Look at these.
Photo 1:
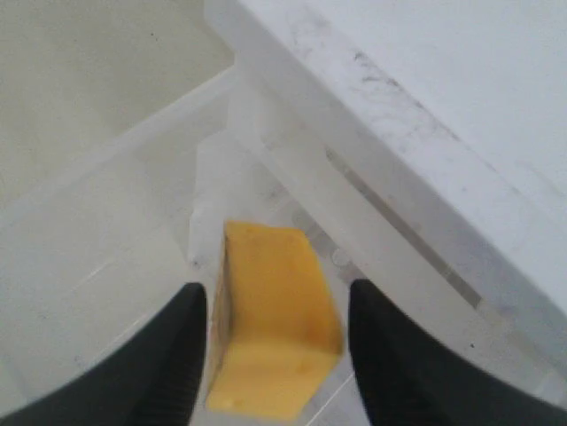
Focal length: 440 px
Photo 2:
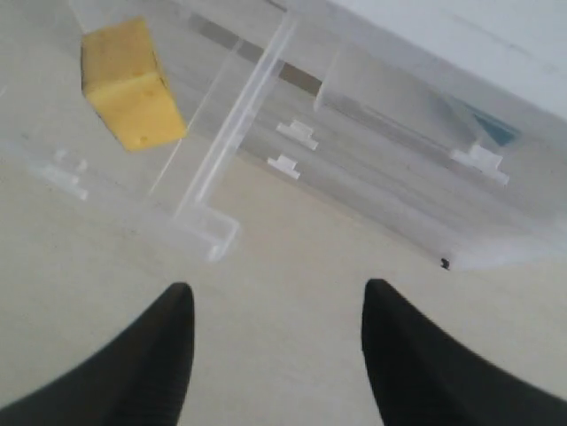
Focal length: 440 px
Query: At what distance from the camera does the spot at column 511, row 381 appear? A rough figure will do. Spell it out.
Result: Seven centimetres
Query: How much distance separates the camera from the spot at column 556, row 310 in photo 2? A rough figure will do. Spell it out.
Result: Thirty-eight centimetres
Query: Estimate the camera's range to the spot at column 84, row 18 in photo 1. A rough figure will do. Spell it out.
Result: Forty-three centimetres
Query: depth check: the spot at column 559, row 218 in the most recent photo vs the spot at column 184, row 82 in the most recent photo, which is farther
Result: The spot at column 184, row 82 in the most recent photo
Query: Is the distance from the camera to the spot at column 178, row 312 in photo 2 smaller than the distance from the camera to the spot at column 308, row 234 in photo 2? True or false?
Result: True
